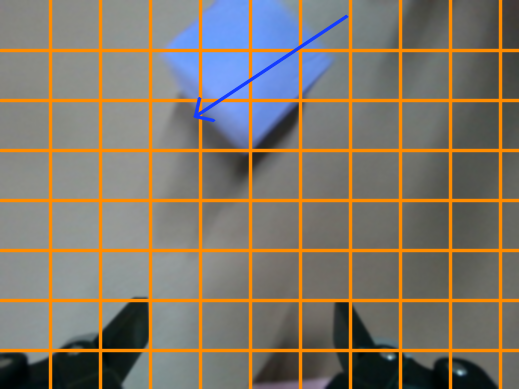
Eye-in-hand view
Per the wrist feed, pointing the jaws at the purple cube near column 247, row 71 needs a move up.
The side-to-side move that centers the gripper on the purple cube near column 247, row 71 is 3 millimetres to the right.
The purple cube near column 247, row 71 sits 153 millimetres from the camera.
